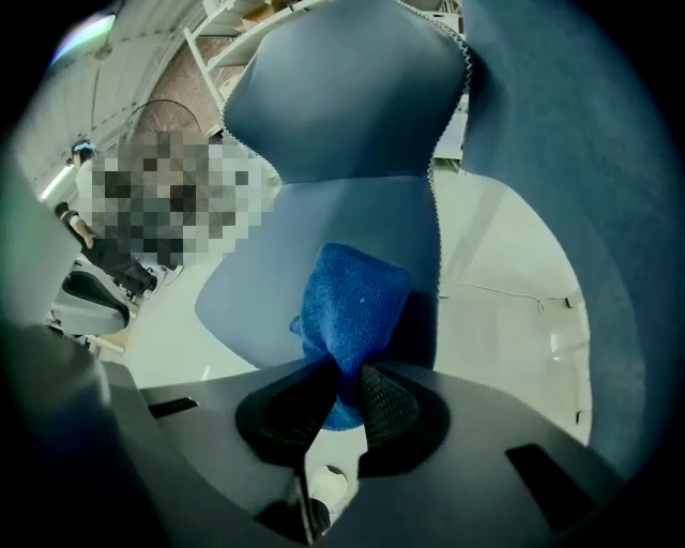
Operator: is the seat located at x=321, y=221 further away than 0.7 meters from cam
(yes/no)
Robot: No
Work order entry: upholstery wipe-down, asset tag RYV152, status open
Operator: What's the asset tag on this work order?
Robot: RYV152
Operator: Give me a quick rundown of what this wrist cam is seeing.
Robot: The gripper is holding a bunched-up blue cloth in front of a blue-grey padded chair or seat with a zipper-like trim along its edge. The floor is pale, and there are shelves behind the chair. People are standing off to the left, next to a pixelated patch of the image.
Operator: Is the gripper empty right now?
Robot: No, it's not empty.
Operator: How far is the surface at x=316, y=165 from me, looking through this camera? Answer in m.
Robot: Estimated at 0.327 meters.
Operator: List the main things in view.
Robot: Gripper fingers, blue cloth, blue-grey padded seat, shelves, people, pale floor, thin cable
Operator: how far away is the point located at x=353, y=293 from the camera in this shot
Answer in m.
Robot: 0.111 meters.
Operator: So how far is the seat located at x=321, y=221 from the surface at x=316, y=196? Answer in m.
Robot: It comes to 0.089 meters.
